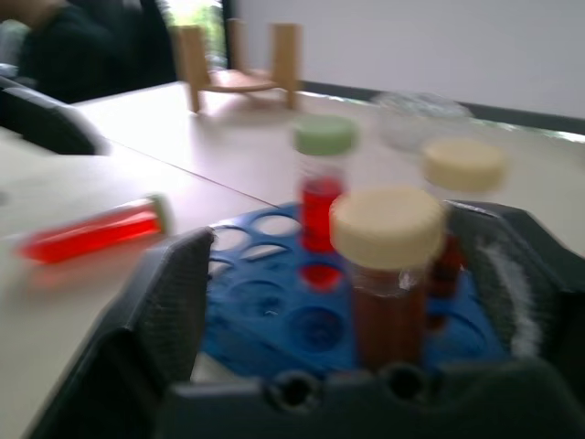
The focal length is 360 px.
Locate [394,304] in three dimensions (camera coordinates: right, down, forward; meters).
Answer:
(0.032, 0.026, 0.108)

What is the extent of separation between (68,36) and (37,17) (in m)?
0.069

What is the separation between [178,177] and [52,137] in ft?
0.554

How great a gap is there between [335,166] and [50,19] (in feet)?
3.162

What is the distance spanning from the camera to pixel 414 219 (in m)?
0.102

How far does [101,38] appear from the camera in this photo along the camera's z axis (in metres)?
0.872

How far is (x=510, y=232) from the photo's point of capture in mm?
69

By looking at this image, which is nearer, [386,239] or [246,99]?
[386,239]

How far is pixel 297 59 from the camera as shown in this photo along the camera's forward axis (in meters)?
0.577

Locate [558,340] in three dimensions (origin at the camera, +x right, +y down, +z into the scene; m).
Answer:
(0.046, 0.021, 0.060)

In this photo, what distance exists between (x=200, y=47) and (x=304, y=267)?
1.637 feet

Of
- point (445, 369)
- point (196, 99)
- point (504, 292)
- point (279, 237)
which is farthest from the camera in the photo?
point (196, 99)

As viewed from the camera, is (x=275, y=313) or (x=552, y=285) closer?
(x=552, y=285)

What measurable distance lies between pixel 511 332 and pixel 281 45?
23.48 inches

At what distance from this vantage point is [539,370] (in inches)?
1.99

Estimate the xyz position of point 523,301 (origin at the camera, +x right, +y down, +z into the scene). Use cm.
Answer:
(4.3, 1.5, 6.5)

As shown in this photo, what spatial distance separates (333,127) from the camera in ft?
0.586

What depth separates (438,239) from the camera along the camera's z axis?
0.334ft

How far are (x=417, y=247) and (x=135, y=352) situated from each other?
73mm

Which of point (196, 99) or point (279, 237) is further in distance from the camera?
point (196, 99)

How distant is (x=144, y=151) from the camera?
0.431 metres

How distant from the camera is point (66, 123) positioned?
207mm

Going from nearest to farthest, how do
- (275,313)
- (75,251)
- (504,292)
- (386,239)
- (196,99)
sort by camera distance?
(504,292) < (386,239) < (275,313) < (75,251) < (196,99)
